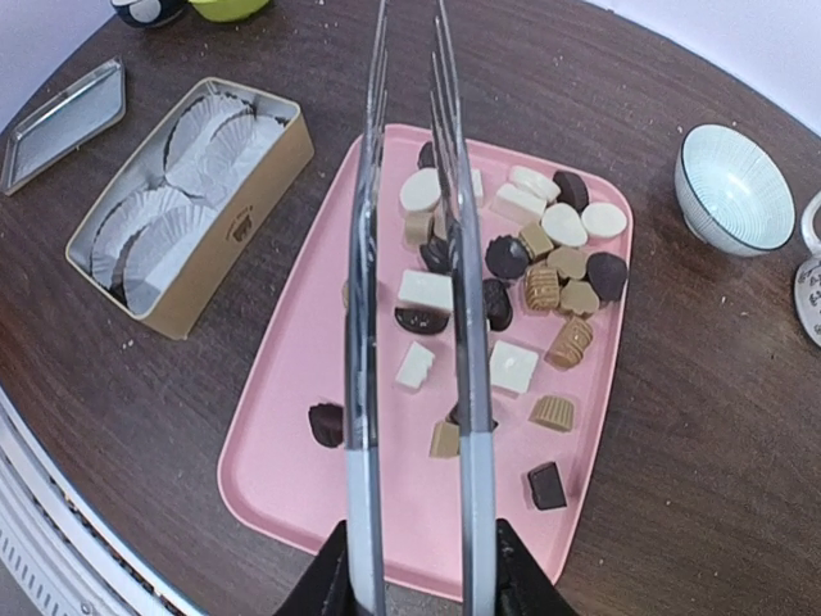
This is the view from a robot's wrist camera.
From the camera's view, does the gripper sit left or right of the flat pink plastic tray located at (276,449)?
right

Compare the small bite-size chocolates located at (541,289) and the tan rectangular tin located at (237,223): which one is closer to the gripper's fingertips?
small bite-size chocolates

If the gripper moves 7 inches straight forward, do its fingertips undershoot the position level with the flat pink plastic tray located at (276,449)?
no

